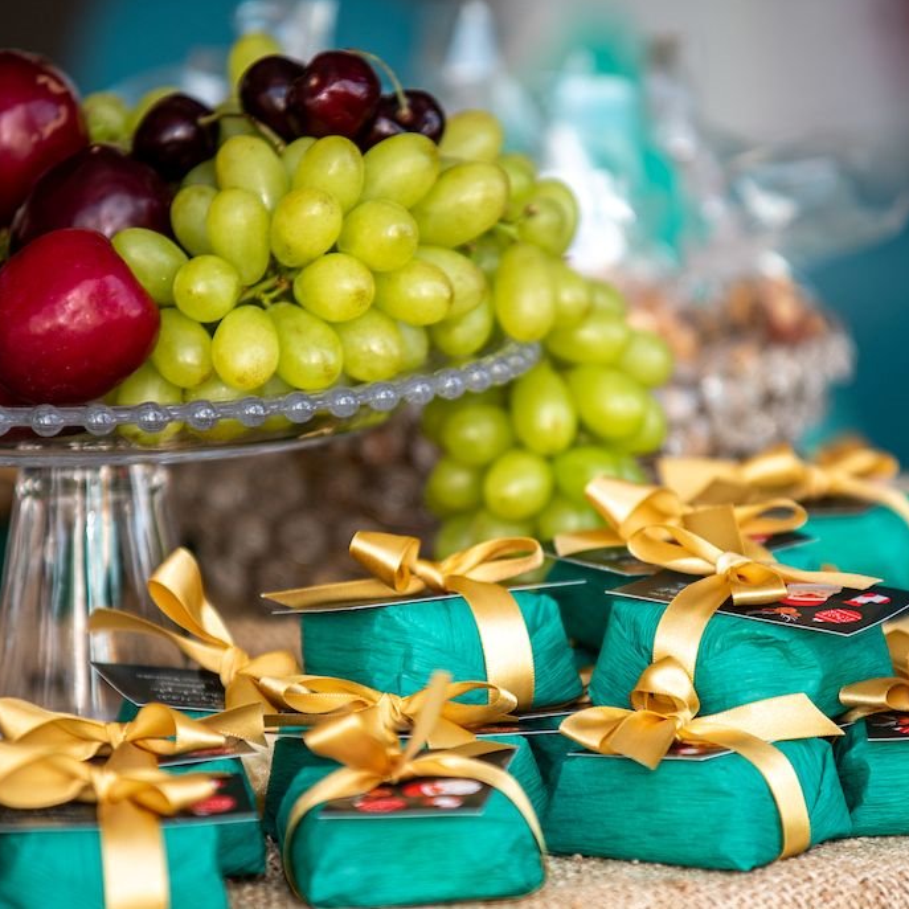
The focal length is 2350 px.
**The green grape @ <524, 293> is bigger or the gift box label tag @ <393, 601> is bigger? Reply in plain English.**
Physically, out of the gift box label tag @ <393, 601> and the green grape @ <524, 293>, the larger is the gift box label tag.

**To grasp the glass stem of stand @ <76, 578>, what opening width is needed? Reply in plain English.**
Measured across, the glass stem of stand @ <76, 578> comes to 4.2 centimeters.

**What's the green grape @ <524, 293>'s width? Reply in plain English.**
In reality, the green grape @ <524, 293> is 1.7 centimeters wide.

**How far does the camera sit from the gift box label tag @ <393, 601>? Reply in plain English.**
The gift box label tag @ <393, 601> has a depth from the camera of 58.8 centimeters.

**What depth would a depth sensor at the camera report for the green grape @ <524, 293>? Reply in plain English.**
Relative to the camera, the green grape @ <524, 293> sits at a depth of 67.3 centimeters.

